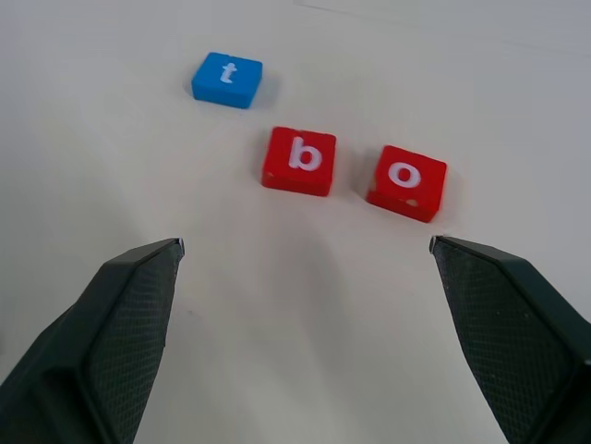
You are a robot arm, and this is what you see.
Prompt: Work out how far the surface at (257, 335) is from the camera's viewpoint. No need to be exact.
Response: 136 millimetres.

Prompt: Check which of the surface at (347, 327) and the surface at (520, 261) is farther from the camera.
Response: The surface at (347, 327).

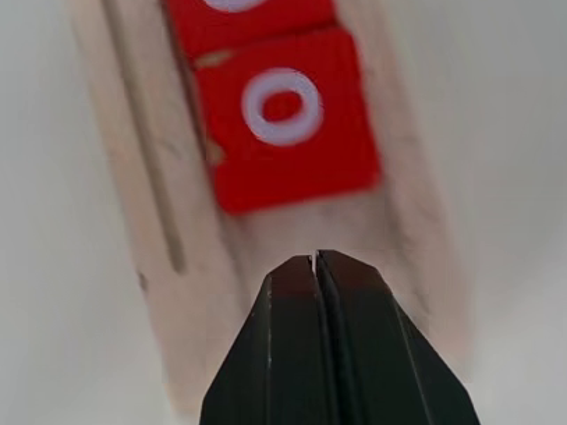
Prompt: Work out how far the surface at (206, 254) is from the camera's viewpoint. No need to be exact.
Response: 112 millimetres.

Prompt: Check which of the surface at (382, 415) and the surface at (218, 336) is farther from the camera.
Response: The surface at (218, 336).

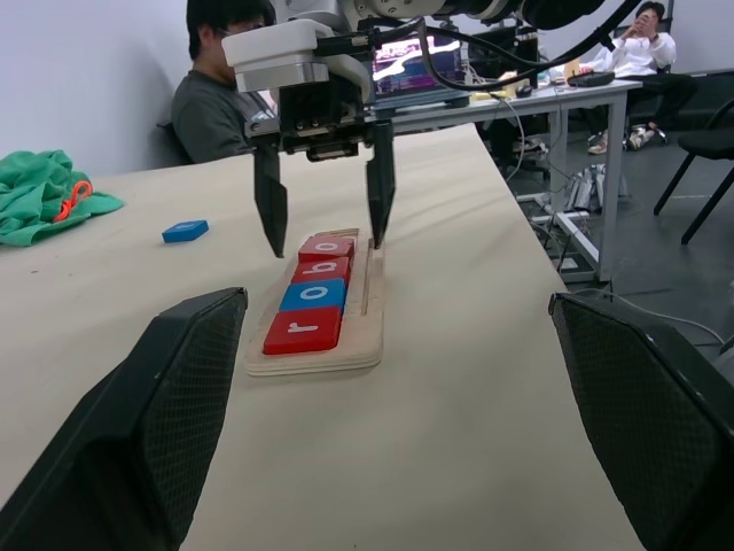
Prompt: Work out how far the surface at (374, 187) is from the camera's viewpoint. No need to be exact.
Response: 257 millimetres.

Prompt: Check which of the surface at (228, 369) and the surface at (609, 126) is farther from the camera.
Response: The surface at (609, 126).

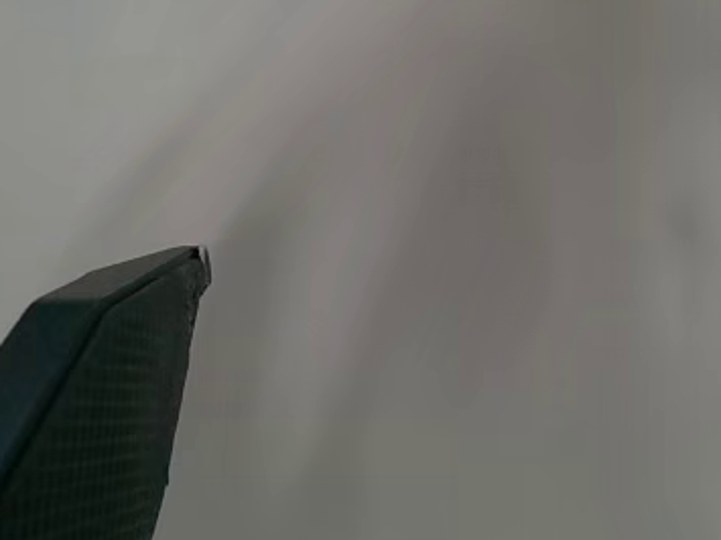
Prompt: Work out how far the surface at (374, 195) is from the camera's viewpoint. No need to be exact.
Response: 150 millimetres.

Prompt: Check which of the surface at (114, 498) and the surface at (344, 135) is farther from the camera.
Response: The surface at (344, 135).

